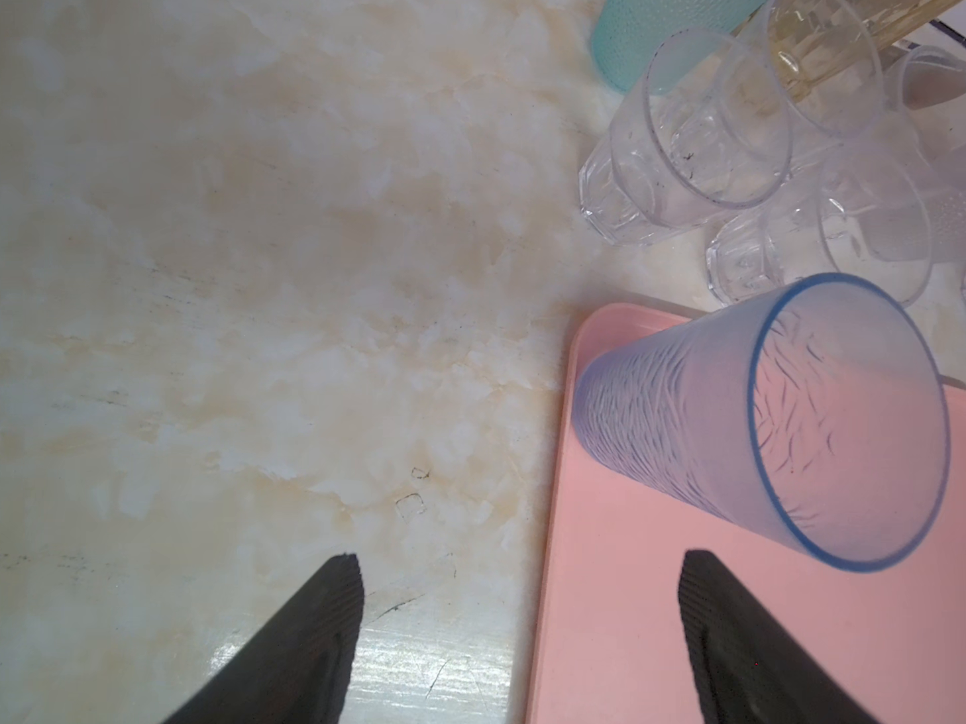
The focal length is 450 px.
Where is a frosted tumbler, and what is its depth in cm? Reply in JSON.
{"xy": [772, 411], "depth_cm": 20.4}
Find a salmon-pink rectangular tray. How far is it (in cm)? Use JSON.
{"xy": [910, 632], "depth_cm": 31.1}
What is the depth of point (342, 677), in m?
0.087
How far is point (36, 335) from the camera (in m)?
0.189
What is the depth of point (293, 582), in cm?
20.6
